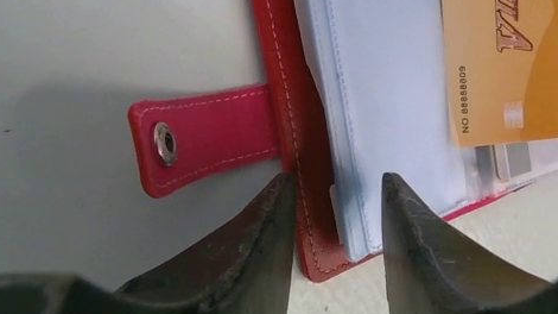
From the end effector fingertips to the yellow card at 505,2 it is 98 millimetres.
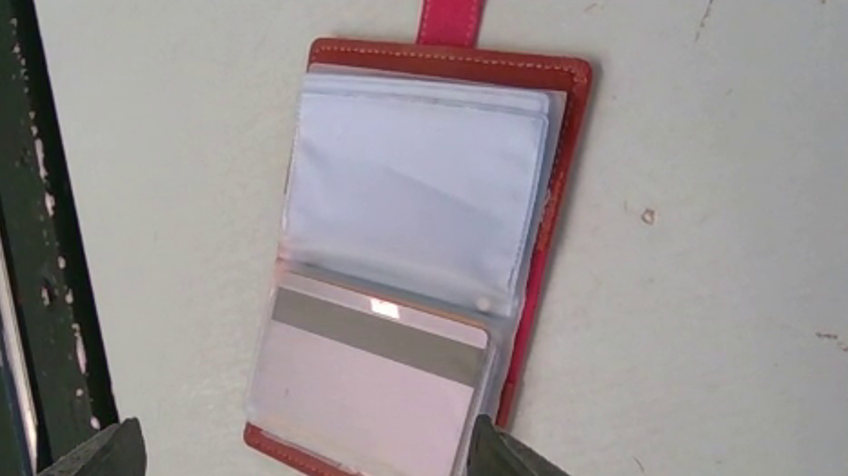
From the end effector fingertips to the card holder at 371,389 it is 127 millimetres.
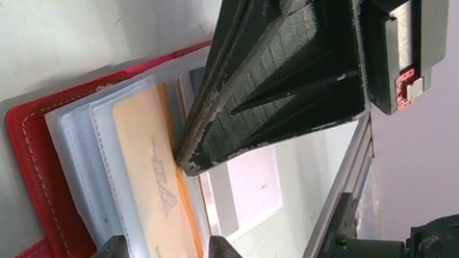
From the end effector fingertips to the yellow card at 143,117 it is 52 millimetres.
